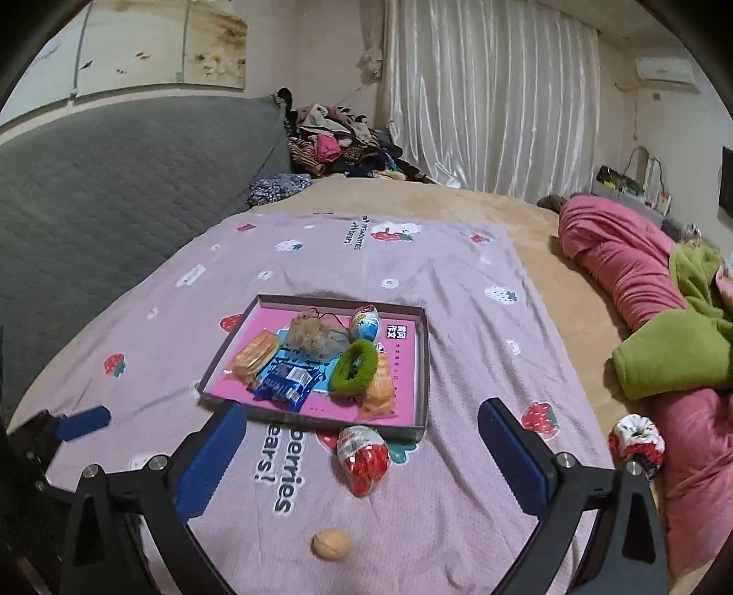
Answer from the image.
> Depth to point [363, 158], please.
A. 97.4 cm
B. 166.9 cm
B. 166.9 cm
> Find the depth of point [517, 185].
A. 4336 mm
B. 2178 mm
B. 2178 mm
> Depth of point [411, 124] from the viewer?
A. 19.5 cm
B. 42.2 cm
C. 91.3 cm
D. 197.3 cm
D. 197.3 cm
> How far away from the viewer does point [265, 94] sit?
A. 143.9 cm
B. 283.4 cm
A. 143.9 cm
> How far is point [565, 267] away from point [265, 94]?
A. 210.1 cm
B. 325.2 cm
A. 210.1 cm
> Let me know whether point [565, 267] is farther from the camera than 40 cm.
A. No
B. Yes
B. Yes
